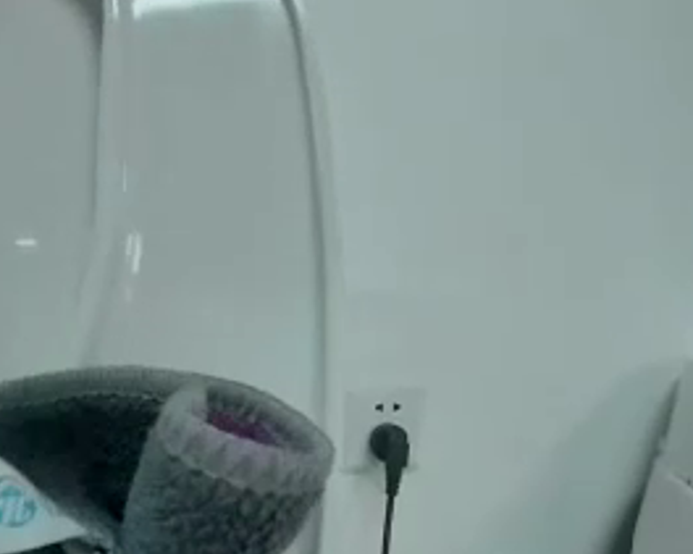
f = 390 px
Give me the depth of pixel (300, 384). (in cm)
Along the camera's viewing axis, pixel (300, 384) is 34.7 centimetres out.
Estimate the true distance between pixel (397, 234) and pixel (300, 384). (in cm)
In the real scene, pixel (397, 234) and pixel (300, 384) are separated by 16.4 centimetres, point to point.
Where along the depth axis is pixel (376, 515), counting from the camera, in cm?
Pixel (376, 515) sits 36.6 centimetres from the camera.
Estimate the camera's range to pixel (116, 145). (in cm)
Along the camera's viewing axis, pixel (116, 145) is 30.2 centimetres out.
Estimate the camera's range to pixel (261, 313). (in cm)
The camera is separated from pixel (261, 313) by 33.7 centimetres.
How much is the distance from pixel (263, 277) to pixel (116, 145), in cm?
distance from pixel (263, 277) to pixel (116, 145) is roughly 17.1 centimetres
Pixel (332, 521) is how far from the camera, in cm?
The image puts pixel (332, 521) at a depth of 34.6 centimetres.
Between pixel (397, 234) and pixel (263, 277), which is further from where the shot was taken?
Between pixel (263, 277) and pixel (397, 234), the greater distance from the camera belongs to pixel (397, 234).
